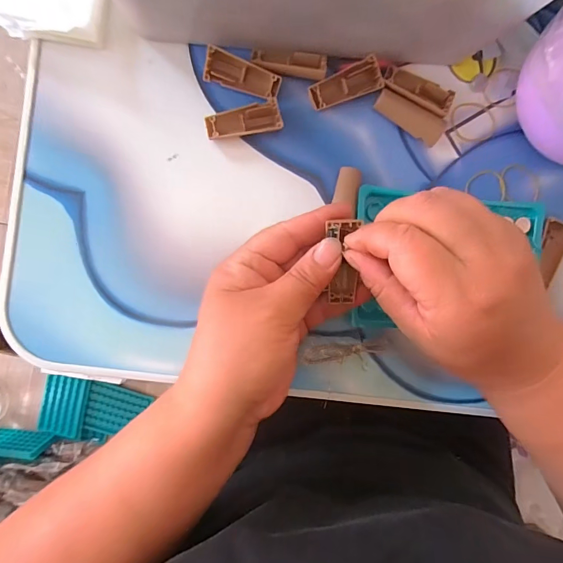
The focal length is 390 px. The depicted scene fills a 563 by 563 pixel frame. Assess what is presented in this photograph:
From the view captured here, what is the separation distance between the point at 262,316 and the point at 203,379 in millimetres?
43

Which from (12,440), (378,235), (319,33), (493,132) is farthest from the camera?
(12,440)

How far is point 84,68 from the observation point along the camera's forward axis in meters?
0.252

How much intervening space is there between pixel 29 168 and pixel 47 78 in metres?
0.059

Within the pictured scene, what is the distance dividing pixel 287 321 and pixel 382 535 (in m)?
0.118

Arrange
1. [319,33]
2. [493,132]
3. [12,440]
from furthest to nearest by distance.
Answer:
[12,440] > [493,132] > [319,33]

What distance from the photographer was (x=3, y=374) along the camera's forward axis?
0.729 metres

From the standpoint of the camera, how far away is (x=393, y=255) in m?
0.182

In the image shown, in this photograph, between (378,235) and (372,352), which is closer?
(378,235)

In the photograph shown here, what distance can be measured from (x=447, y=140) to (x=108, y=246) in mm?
246

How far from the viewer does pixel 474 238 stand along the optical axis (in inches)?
6.81

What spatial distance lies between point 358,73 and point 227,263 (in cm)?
16.1

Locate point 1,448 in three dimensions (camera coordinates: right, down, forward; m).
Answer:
(-0.518, 0.309, 0.712)

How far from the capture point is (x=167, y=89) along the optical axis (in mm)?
259

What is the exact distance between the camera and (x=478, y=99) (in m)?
0.277

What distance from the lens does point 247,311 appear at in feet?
0.651

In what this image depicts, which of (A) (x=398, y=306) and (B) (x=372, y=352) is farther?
(B) (x=372, y=352)

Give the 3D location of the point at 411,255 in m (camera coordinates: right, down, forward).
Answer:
(0.059, -0.012, 0.175)

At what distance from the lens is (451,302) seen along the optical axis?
0.169m

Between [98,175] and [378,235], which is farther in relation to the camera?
[98,175]

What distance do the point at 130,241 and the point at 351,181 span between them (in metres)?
0.154

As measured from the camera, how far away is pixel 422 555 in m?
0.191

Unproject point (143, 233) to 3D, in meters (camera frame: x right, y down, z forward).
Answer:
(-0.092, -0.032, 0.258)
